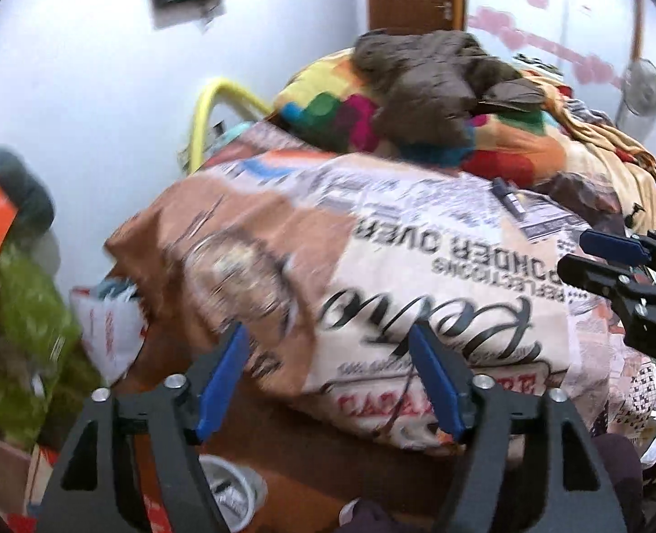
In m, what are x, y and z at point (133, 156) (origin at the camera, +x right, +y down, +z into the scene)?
(-0.765, -0.421, 0.830)

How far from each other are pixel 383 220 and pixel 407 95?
0.839 feet

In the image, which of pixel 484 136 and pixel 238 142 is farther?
pixel 238 142

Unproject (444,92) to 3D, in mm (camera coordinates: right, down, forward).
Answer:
(210, -309, 396)

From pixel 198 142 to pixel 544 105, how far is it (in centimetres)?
129.6

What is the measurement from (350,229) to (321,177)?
14.0cm

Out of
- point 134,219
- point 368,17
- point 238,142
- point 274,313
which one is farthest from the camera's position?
point 368,17

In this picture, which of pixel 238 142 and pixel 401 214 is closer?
pixel 401 214

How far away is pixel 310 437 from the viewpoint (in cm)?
61.6

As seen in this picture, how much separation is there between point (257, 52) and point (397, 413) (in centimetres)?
165.9

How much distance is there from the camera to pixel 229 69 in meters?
1.06

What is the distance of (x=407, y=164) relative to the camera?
491mm

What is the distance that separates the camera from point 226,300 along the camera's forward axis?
331 millimetres

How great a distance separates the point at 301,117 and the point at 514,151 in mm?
552

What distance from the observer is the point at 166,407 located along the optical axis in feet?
0.21

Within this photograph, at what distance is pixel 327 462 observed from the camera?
56.9 cm

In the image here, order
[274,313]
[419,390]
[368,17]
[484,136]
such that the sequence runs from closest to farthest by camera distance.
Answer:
[419,390]
[274,313]
[484,136]
[368,17]

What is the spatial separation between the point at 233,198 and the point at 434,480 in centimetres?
77.8

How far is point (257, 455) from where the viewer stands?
1.916 ft

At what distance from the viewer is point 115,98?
2.111ft

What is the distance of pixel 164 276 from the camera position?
0.36m

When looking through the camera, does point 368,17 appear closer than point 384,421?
No

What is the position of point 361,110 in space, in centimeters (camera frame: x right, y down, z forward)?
(8.7, -39.9, 63.4)
